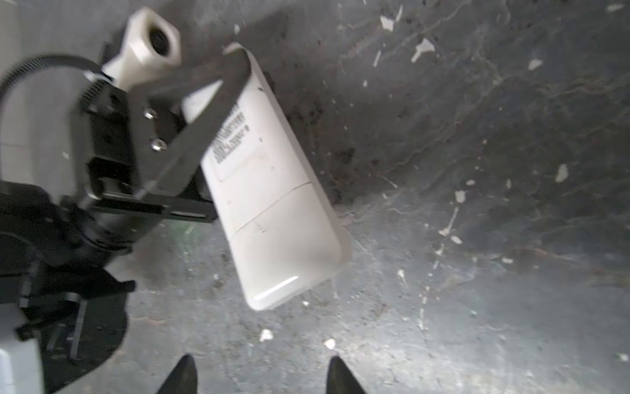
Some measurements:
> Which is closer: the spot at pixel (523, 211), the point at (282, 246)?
The point at (282, 246)
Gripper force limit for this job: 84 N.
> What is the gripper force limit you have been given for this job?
The gripper force limit for this job is 84 N.
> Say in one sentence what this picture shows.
It shows a black gripper holding a white, rounded rectangular object with a printed label above a speckled grey surface.
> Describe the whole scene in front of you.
A black mechanical arm or gripper on the left holds a white, rounded rectangular object with a printed label over a grey, marbled surface. The surface is scattered with small pale flecks and cracks or streaks. Two dark tips poke in at the bottom edge, and a black cable curves in at the upper left.
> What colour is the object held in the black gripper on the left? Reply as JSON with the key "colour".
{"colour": "white"}
